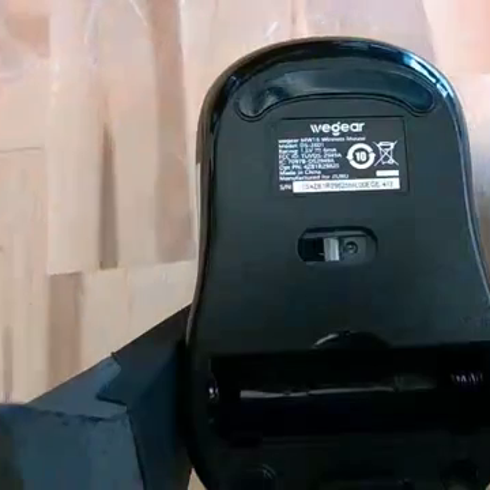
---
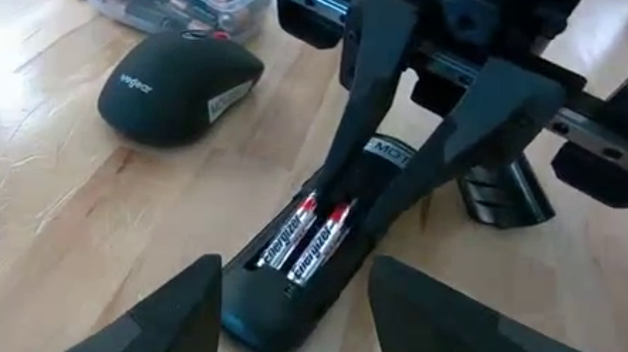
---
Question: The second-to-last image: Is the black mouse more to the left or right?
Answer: right

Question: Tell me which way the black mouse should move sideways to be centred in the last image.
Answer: right

